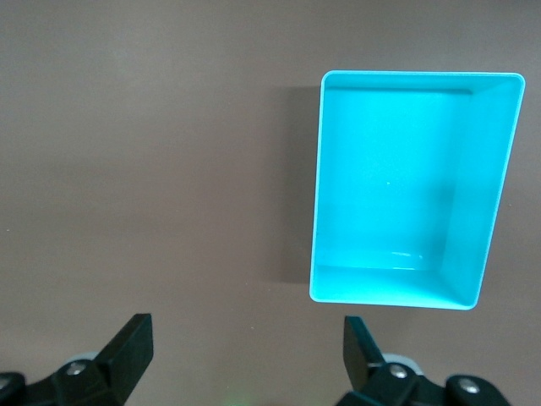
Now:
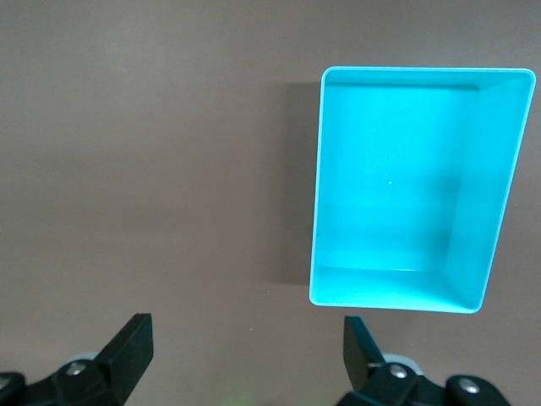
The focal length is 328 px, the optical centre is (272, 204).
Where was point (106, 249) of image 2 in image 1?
[110, 248]
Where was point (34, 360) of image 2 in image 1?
[38, 360]
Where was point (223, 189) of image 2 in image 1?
[226, 190]
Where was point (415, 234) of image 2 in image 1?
[412, 234]
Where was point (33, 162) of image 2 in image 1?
[41, 164]
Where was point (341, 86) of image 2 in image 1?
[340, 90]
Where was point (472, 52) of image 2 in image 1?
[465, 58]
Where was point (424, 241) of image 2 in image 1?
[422, 241]
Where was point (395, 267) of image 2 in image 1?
[393, 266]
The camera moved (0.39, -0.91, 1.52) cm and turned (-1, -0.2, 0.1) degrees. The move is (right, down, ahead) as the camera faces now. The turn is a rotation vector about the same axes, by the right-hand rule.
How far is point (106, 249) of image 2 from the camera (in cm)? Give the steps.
Same point in image 1: (110, 248)
Lens distortion: small
Corrected for the turn = (110, 248) rotated by (1, 0.2, -0.1) degrees = (112, 242)
Shift in y = 242 − 249 = -7 px, too small to triangulate
Estimated depth ≈ 58.4 cm
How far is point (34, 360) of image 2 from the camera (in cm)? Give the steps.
Same point in image 1: (38, 360)
Lens distortion: small
Corrected for the turn = (38, 360) rotated by (1, 0.2, -0.1) degrees = (42, 353)
Shift in x = 42 − 34 = 8 px, too small to triangulate
Estimated depth ≈ 67.1 cm
